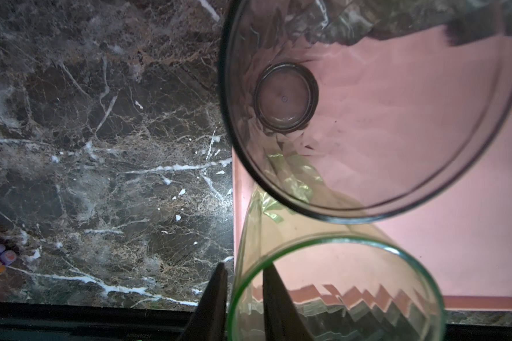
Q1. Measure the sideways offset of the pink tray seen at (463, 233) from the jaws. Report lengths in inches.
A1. 9.7 in right

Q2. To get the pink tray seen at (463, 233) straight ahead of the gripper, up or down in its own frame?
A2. down

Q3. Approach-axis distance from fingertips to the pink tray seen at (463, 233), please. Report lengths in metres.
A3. 0.096 m

